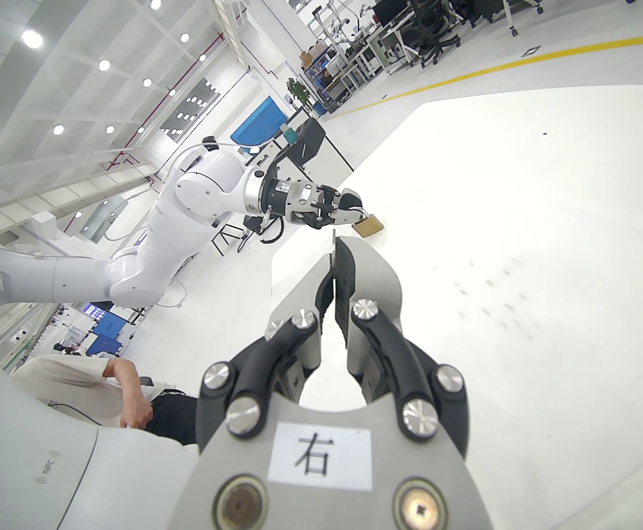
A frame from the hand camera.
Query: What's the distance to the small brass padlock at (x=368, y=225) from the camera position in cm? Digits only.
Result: 40.2
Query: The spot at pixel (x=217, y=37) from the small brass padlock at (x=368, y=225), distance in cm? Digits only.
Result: 723.9
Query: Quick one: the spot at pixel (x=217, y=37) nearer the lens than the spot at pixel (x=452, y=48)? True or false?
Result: false
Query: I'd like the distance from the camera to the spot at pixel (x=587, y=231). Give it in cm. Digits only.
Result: 18.2
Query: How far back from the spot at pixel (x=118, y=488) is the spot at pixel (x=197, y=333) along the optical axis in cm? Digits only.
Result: 290.0
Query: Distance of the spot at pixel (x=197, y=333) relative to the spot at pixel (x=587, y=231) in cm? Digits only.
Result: 369.6
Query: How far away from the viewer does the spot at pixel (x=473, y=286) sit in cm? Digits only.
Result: 22.9
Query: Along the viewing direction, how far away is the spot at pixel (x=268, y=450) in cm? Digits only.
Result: 5.2
